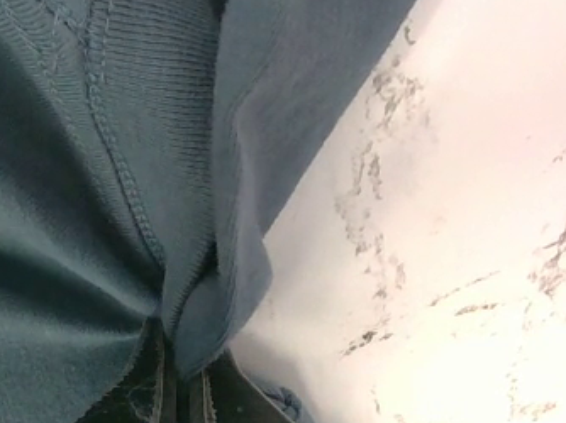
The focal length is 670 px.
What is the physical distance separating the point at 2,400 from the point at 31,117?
7.0cm

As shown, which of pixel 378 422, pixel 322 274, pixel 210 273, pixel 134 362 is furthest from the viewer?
pixel 378 422

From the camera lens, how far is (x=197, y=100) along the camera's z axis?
0.12 meters

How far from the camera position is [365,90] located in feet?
0.44

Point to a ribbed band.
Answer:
(148, 120)

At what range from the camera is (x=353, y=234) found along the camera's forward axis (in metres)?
0.15

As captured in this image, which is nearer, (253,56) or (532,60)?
(253,56)

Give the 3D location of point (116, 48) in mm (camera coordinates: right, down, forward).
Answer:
(-29, -28, 112)

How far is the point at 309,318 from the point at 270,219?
35mm

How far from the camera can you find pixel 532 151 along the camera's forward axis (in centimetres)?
15.0

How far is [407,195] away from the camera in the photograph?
14.9cm

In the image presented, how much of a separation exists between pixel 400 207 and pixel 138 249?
0.06 meters

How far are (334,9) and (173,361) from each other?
0.220 ft

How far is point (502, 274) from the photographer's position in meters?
0.17

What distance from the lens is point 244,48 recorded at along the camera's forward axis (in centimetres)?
11.6

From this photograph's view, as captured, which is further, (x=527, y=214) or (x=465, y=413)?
(x=465, y=413)

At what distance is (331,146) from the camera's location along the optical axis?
0.14 meters

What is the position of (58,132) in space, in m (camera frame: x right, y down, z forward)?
(-0.043, -0.015, 0.123)
